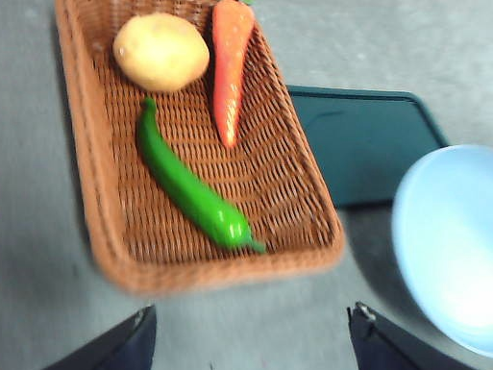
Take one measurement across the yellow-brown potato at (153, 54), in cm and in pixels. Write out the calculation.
Physical span ≈ 7.8 cm
Edges: (123, 73), (196, 30)
Span in the image = √((196 - 123)² + (73 - 30)²) = 85 px
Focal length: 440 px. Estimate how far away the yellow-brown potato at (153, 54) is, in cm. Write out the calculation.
Depth = focal length · physical span / span in the image = 440 · 7.8 / 85 = 40.4 cm
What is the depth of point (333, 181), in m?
0.464
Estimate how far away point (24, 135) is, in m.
0.352
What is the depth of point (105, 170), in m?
0.318
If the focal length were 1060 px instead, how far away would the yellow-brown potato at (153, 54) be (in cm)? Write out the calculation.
Depth = focal length · physical span / span in the image = 1060 · 7.8 / 85 = 97.3 cm
